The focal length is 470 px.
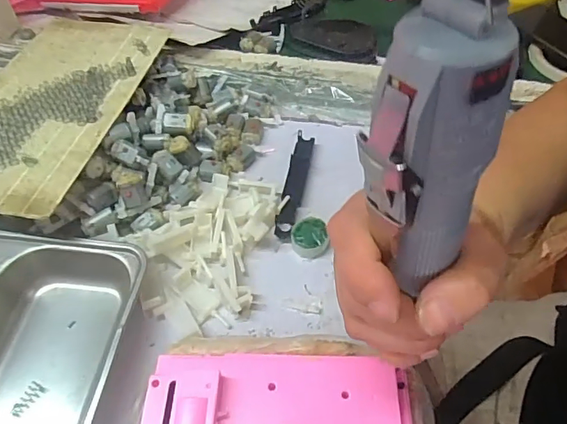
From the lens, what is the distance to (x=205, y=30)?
55.3 cm

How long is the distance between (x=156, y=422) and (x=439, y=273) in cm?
18.6

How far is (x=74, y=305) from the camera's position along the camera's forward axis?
14.92 inches

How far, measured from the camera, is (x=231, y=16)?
1.926 ft

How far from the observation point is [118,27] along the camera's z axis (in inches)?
20.20

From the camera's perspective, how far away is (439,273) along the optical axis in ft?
0.62

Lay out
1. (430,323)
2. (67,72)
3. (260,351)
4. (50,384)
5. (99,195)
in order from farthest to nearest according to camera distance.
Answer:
(67,72) → (99,195) → (50,384) → (260,351) → (430,323)

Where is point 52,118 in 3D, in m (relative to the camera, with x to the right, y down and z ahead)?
(-0.201, -0.083, 0.416)

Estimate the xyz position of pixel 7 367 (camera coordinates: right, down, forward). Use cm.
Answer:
(-19.6, 11.1, 35.2)

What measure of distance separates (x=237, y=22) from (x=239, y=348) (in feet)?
1.36

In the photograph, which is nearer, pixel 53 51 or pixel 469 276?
pixel 469 276

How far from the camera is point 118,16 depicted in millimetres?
562

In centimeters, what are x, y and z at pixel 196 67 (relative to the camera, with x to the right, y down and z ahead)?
(-9.7, -16.4, 52.4)

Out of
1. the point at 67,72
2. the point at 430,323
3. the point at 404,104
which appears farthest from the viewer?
the point at 67,72

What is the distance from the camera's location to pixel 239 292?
14.65 inches

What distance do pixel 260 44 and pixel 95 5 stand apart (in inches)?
8.06

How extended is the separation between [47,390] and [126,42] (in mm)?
339

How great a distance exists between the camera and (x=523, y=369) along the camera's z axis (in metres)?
0.38

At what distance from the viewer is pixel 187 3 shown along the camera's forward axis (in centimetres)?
60.9

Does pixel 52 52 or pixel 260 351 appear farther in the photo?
pixel 52 52

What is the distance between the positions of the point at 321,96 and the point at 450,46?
405 mm

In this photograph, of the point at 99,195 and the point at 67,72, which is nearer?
the point at 99,195

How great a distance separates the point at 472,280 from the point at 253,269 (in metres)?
0.24
